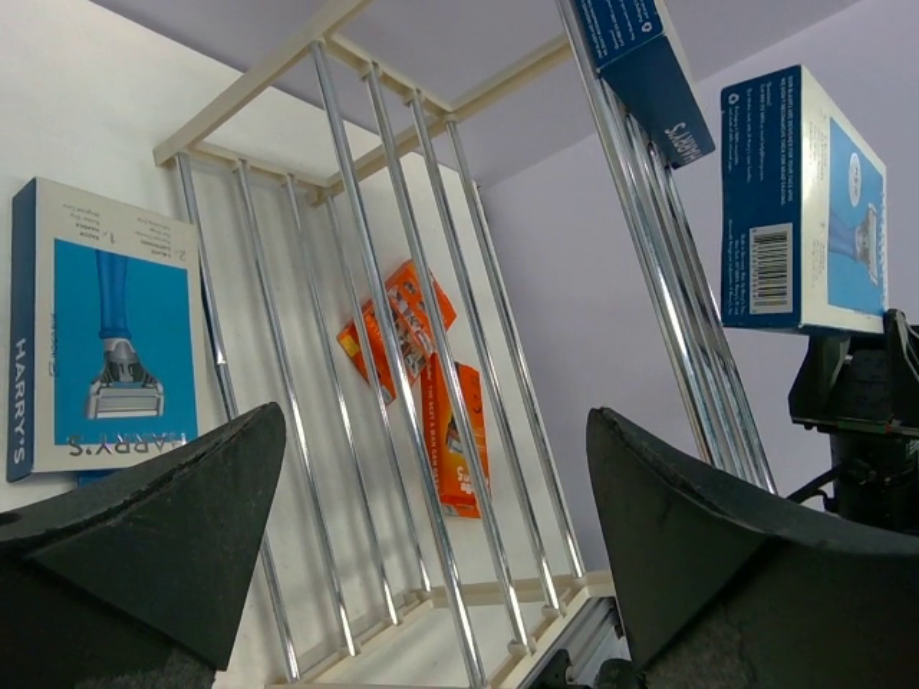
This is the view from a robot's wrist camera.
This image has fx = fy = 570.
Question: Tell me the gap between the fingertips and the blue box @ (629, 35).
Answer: The blue box @ (629, 35) lies roughly 220 millimetres from the fingertips.

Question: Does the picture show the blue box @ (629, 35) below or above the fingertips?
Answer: In the picture, the blue box @ (629, 35) is above the fingertips.

